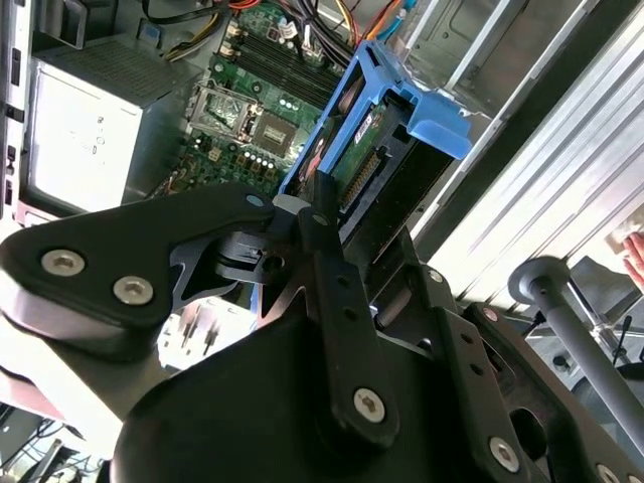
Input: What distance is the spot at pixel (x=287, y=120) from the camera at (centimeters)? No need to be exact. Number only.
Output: 44
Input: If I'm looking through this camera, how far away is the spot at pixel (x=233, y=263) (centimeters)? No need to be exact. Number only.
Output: 11
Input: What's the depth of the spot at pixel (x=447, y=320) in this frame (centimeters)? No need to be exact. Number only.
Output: 10
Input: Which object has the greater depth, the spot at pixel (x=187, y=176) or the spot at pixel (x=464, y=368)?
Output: spot at pixel (x=187, y=176)
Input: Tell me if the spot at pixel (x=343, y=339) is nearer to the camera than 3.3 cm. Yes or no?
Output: No
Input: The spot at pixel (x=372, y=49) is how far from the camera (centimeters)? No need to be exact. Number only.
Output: 17
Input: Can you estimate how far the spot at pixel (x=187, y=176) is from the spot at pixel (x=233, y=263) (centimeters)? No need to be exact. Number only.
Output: 41
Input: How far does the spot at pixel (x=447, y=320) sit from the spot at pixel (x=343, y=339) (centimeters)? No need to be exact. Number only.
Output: 3
